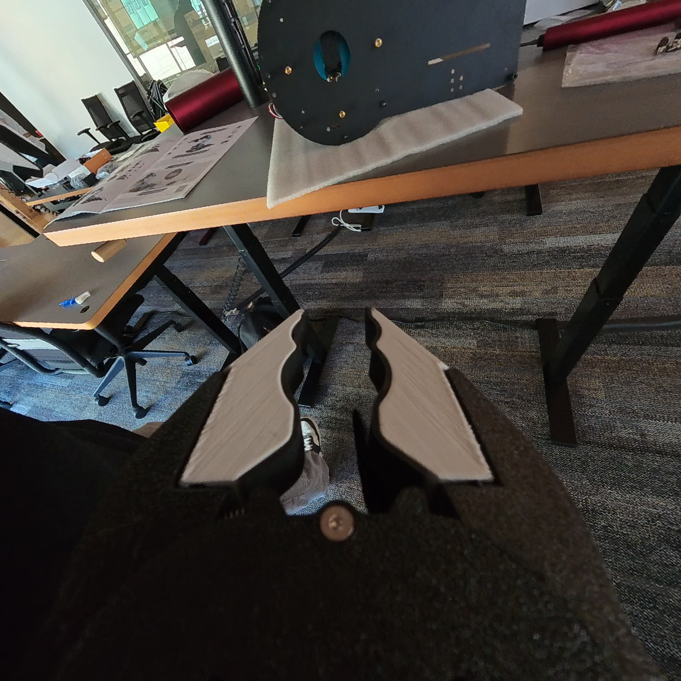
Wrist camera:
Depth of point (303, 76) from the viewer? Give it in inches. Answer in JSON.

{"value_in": 12.7}

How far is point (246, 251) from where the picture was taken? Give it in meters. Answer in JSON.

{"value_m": 0.910}

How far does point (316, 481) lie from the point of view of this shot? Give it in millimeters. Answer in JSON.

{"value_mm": 967}

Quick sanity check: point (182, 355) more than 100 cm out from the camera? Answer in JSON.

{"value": true}

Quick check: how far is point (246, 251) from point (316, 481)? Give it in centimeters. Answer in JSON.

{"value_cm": 79.4}

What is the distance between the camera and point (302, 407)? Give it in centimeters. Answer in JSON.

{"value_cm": 138.0}

